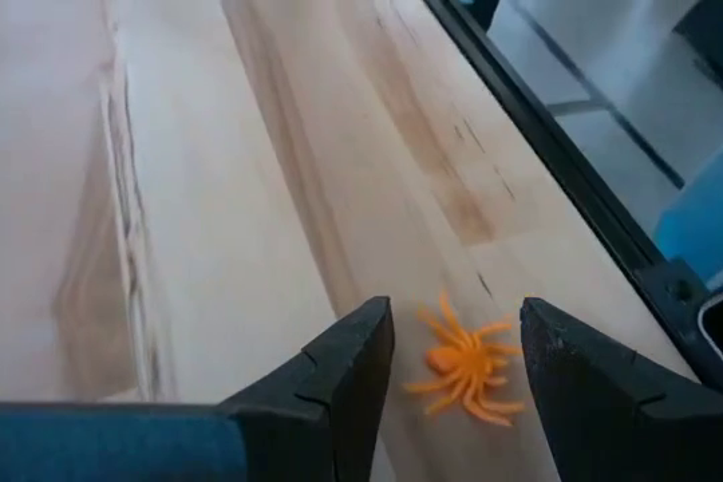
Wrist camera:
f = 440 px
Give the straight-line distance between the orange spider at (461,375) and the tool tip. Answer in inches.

0.5 in

